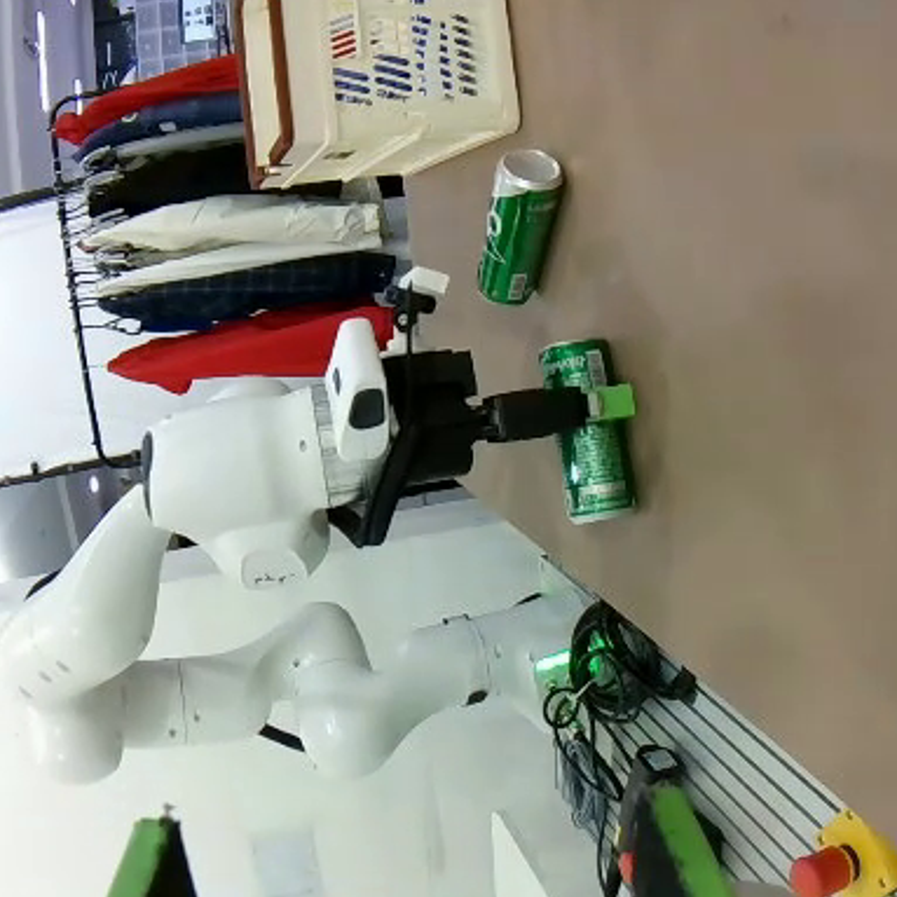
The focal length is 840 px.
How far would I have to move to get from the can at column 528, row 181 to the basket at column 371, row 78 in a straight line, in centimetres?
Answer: Around 16.5cm, point to point.
